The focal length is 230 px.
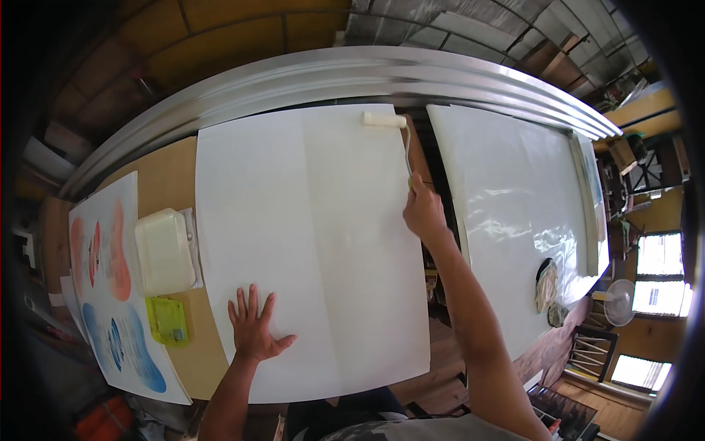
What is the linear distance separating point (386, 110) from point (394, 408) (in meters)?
0.844

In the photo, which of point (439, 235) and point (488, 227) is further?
point (488, 227)

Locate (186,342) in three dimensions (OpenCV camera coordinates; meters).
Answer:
(-0.428, 0.280, 0.395)

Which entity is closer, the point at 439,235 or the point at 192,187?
the point at 439,235

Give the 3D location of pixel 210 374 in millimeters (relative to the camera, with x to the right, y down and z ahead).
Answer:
(-378, 369, 401)

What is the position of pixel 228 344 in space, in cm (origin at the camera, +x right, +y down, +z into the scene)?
(-30.0, 26.4, 41.9)

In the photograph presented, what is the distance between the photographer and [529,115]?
56.8 cm

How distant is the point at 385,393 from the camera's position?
21.93 inches

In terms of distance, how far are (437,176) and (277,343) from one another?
0.637 m

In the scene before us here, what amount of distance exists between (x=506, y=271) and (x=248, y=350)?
0.684 meters

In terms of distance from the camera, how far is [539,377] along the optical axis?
1.531 metres

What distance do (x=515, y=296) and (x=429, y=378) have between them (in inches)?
41.82

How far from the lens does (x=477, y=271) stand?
50.2cm

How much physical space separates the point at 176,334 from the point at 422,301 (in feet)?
2.116

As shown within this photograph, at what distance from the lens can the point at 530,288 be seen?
543 millimetres

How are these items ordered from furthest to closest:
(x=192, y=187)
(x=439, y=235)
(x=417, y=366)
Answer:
(x=417, y=366) → (x=192, y=187) → (x=439, y=235)

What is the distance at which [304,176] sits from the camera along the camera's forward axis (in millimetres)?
489

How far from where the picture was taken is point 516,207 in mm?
541

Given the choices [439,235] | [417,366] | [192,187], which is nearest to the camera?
[439,235]

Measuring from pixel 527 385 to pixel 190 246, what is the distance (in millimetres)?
3076

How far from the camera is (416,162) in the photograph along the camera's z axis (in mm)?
555

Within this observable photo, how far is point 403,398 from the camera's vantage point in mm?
1220

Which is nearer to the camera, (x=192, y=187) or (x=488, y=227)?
(x=192, y=187)
